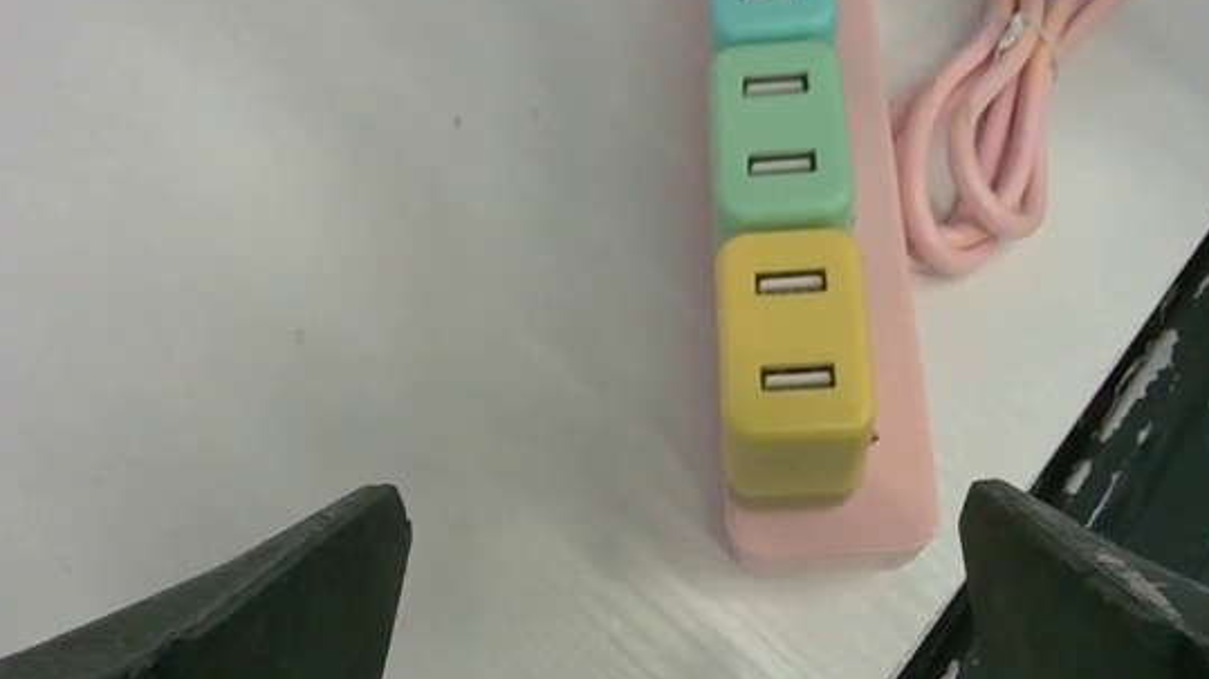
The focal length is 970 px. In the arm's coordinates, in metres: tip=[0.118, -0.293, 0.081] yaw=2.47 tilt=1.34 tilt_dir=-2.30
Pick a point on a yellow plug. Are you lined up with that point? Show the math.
Yellow plug: pixel (790, 292)
Where the gripper would land, going straight down: (612, 607)
Offset right in the image ≈ 0.019 m
Offset up in the image ≈ 0.041 m
Image right, in the arm's axes = (cos(yaw), sin(yaw)) = (cos(2.47), sin(2.47)) = (-0.783, 0.622)
Image up, in the arm's axes = (-sin(yaw), cos(yaw)) = (-0.622, -0.783)
Move = offset right * image right + offset up * image up = 0.019 * (-0.783, 0.622) + 0.041 * (-0.622, -0.783) = (-0.040, -0.020) m
Goal = tip + move = (0.118, -0.293) + (-0.040, -0.020) = (0.078, -0.313) m
Distance to move = sqrt((-0.040)^2 + (-0.020)^2) = 0.045 m
Lined up (within 0.02 m)? 0.045 >= 0.02, so no
